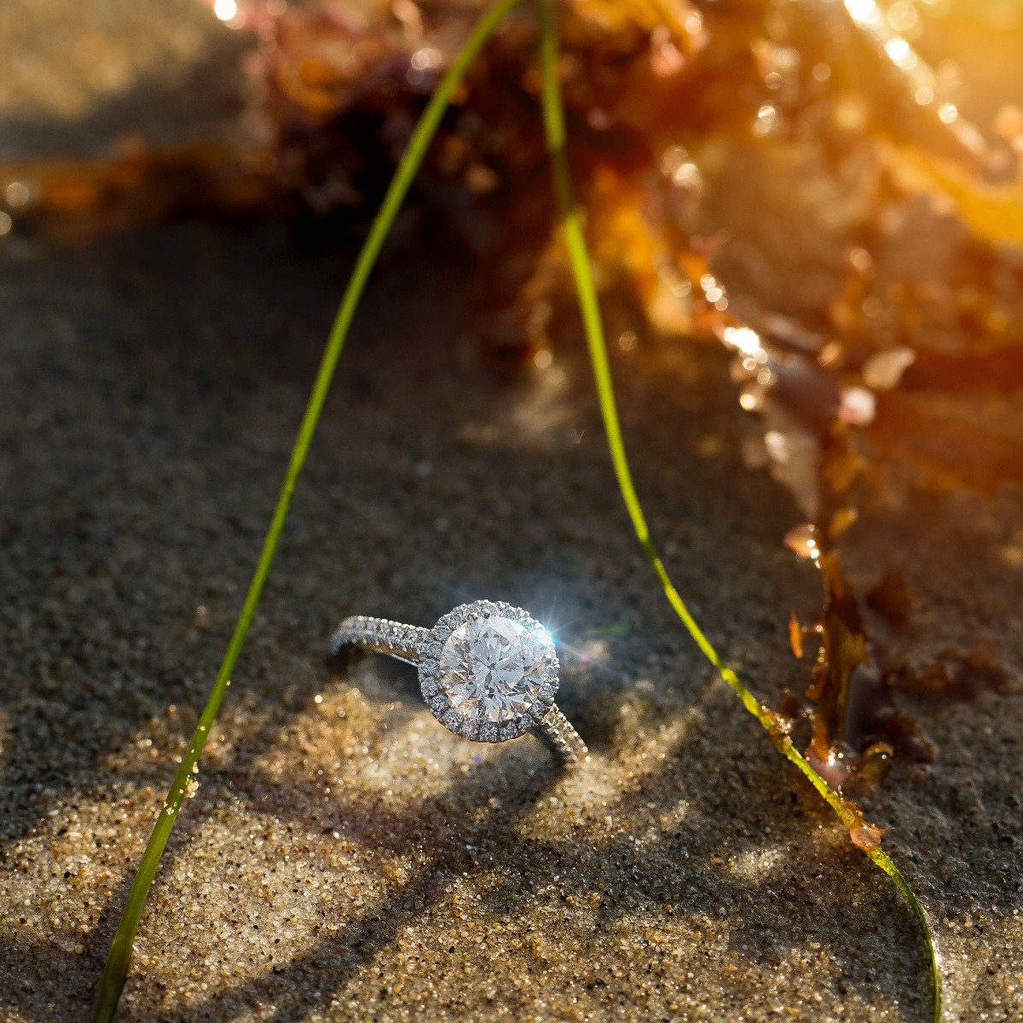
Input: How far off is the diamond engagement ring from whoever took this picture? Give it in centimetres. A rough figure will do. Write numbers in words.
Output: fourteen centimetres
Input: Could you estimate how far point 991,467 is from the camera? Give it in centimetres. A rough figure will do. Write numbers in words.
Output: sixteen centimetres
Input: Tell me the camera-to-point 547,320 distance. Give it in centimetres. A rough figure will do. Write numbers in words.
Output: eighteen centimetres
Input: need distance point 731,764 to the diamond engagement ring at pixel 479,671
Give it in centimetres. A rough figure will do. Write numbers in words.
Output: two centimetres
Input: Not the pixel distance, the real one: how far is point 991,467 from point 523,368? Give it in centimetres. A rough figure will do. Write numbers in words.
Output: five centimetres
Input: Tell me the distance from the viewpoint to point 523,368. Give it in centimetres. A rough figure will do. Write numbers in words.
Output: eighteen centimetres
